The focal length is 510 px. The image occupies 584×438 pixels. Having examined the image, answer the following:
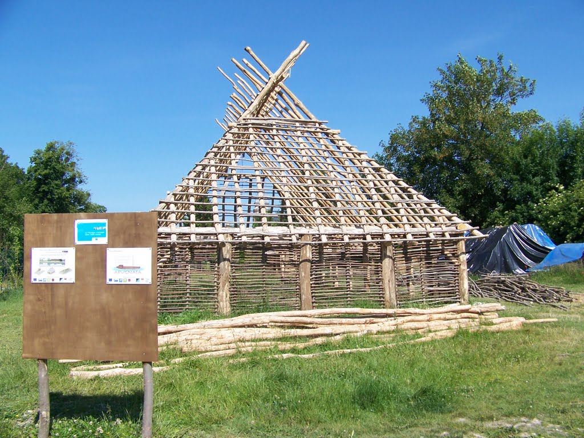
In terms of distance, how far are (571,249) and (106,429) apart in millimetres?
17389

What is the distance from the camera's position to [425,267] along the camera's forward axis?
40.2 feet

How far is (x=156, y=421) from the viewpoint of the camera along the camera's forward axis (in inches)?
203

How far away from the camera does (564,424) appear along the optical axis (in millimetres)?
5109

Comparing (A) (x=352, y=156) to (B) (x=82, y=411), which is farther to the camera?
(A) (x=352, y=156)

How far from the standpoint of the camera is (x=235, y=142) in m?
12.9

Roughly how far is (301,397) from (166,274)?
19.1 feet

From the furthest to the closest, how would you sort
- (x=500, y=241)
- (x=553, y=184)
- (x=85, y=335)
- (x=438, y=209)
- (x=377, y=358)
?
(x=553, y=184)
(x=500, y=241)
(x=438, y=209)
(x=377, y=358)
(x=85, y=335)

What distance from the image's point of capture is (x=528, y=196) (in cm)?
2564

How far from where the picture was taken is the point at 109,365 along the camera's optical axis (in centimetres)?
719

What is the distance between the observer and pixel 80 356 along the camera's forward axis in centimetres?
487

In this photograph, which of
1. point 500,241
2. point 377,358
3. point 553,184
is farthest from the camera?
point 553,184

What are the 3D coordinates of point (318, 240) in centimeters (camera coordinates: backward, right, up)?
(-1179, 62, -49)

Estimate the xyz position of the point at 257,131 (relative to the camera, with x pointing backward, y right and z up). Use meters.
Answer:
(-13.36, -0.91, 2.31)

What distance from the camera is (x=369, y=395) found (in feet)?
18.7

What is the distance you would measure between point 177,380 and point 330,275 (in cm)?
570

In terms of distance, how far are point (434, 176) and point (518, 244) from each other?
29.5 feet

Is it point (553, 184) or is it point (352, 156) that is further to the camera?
point (553, 184)

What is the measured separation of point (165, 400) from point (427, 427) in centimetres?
291

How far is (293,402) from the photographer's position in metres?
5.57

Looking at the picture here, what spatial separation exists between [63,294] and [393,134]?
84.8 feet

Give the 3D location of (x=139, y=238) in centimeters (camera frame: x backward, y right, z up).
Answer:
(-483, -145, -19)

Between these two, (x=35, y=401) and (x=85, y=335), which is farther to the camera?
(x=35, y=401)
